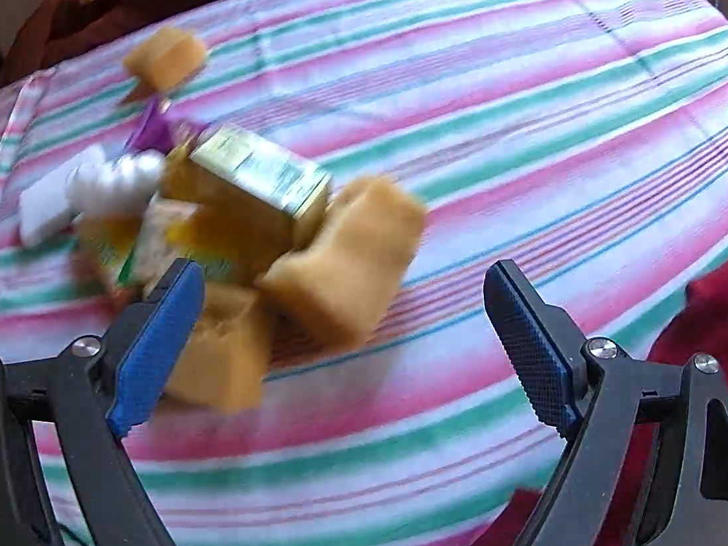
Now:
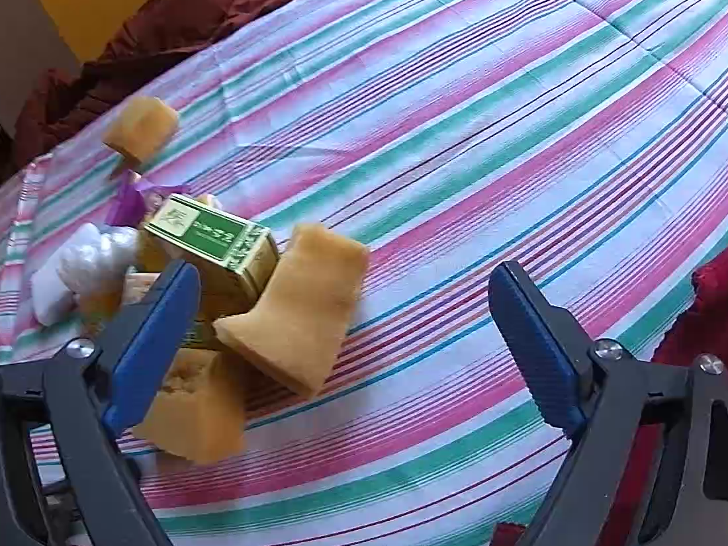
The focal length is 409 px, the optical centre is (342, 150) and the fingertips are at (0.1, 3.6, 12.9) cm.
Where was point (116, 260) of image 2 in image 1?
[137, 186]
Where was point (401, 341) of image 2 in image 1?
[436, 304]
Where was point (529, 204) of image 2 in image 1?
[555, 199]
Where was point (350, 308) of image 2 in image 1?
[404, 264]
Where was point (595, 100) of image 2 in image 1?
[618, 122]
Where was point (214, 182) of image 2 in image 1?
[244, 126]
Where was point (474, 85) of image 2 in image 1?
[515, 85]
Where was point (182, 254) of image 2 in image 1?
[224, 191]
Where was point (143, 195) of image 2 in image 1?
[171, 124]
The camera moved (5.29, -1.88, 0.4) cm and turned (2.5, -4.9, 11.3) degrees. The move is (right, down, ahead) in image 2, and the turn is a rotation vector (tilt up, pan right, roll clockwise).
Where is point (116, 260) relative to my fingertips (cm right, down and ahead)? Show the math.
In image 1: (137, 186)
Lens distortion: too large to triangulate
Depth by eye ~ 24.0 cm
Right of the camera ~ -15.3 cm
Down from the camera ~ 7.5 cm
Offset = (right, down, depth) - fingertips = (-15.3, 7.5, 24.0) - (0.1, 3.6, 12.9) = (-15.4, 3.9, 11.1) cm
Between the fingers? no
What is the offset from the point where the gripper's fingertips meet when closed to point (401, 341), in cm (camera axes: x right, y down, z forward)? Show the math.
In image 1: (436, 304)
Lens distortion: large, but it mostly cancels out here
Corrected for the turn = (436, 304) rotated by (-2.5, 4.9, -11.3) degrees = (507, 303)
Disparity in x = 507 - 401 = 106 px
Pixels from centre = 507 - 342 = 165 px
Depth = (focal length * move right - pixels from centre * move ahead) / disparity = (409 * 5.29 - 165 * 0.4) / 106 = (2163.61 - 66) / 106 = 2097.61 / 106 = 19.8 cm
Right of the camera ~ 3.1 cm
Down from the camera ~ 10.1 cm
Offset = (right, down, depth) - fingertips = (3.1, 10.1, 19.8) - (0.1, 3.6, 12.9) = (3.0, 6.5, 6.9) cm
Between the fingers? no
